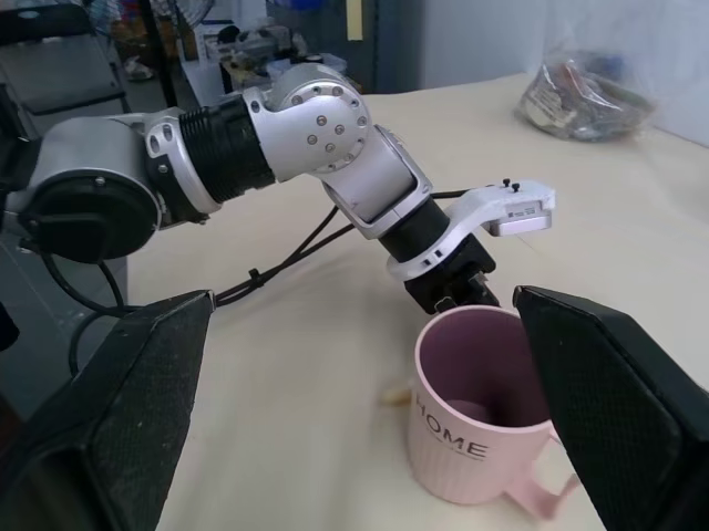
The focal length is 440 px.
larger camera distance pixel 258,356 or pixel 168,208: pixel 258,356
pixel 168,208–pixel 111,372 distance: 20.5 cm
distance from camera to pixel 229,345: 35.8 cm
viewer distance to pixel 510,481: 24.2 cm
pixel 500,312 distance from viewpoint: 24.4 cm
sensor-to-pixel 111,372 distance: 6.4 cm
